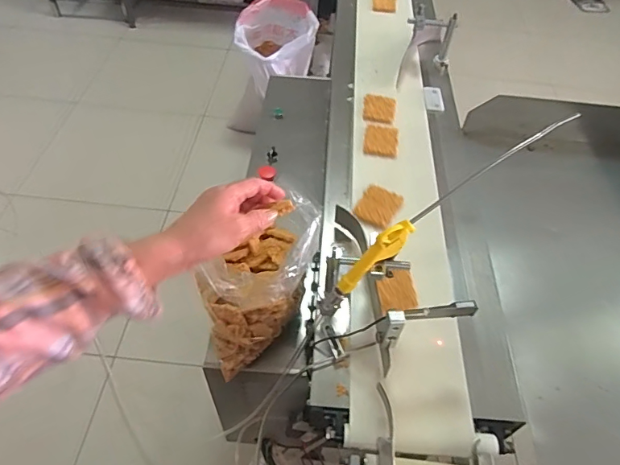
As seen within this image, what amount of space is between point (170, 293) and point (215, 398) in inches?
20.21

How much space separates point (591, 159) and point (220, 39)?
218.4 centimetres

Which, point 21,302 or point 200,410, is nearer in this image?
point 21,302

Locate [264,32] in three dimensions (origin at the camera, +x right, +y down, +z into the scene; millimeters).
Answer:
(-183, -803, 1842)

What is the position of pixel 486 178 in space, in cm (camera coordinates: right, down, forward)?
(36.4, -11.2, 94.5)

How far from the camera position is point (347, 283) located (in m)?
0.638

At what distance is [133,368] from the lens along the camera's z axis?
1.416 meters

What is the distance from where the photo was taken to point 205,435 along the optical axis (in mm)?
1308

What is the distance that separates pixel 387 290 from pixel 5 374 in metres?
0.523

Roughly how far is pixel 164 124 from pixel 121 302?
1.981 meters

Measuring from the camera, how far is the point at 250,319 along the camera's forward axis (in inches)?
27.56

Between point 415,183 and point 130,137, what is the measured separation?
171.6 centimetres

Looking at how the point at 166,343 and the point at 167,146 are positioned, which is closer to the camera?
the point at 166,343

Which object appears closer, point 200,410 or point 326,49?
point 200,410

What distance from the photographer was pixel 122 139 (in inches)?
86.65

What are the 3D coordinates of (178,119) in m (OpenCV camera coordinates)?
(-0.635, -0.545, 2.213)

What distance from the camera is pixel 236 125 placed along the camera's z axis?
215.3 cm

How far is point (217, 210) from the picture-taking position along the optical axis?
0.452 meters

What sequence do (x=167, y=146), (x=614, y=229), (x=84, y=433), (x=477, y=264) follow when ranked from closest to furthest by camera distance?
(x=477, y=264), (x=614, y=229), (x=84, y=433), (x=167, y=146)

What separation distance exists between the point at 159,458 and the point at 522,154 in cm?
122.6

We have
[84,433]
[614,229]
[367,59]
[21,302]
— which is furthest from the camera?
[84,433]

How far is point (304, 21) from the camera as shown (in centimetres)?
180.7

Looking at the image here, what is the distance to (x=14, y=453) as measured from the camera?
1266mm
